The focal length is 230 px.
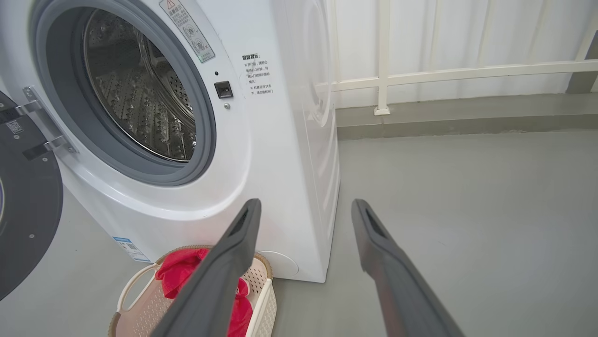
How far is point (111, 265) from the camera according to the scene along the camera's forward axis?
76.8 centimetres

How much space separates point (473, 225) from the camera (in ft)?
2.103

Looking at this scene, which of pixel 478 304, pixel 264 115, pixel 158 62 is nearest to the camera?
pixel 264 115

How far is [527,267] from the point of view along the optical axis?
0.516 m

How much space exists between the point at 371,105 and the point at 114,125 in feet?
3.827

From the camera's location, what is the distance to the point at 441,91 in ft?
3.935

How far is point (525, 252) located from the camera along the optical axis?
545 millimetres

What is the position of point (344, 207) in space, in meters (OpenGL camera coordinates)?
(0.157, -0.067, -0.788)

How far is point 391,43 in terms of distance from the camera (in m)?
1.078

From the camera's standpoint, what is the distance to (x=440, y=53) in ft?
3.447

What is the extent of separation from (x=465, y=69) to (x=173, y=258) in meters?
1.368

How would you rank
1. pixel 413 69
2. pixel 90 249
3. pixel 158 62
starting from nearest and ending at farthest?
pixel 158 62 < pixel 90 249 < pixel 413 69

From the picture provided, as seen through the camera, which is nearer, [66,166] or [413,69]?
[66,166]

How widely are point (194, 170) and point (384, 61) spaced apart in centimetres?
104.3

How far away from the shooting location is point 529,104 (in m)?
1.013

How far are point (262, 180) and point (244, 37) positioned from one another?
0.205 meters

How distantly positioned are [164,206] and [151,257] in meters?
0.258

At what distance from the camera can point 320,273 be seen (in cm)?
53.2

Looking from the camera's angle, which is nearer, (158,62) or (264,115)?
(264,115)

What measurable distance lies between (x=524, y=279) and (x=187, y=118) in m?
1.067

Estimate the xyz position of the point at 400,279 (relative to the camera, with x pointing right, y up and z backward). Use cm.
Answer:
(3.1, -2.8, -6.9)

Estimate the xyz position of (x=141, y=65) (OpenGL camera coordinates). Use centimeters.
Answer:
(-48.2, 37.8, -69.1)

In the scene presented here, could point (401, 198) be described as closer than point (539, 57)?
Yes
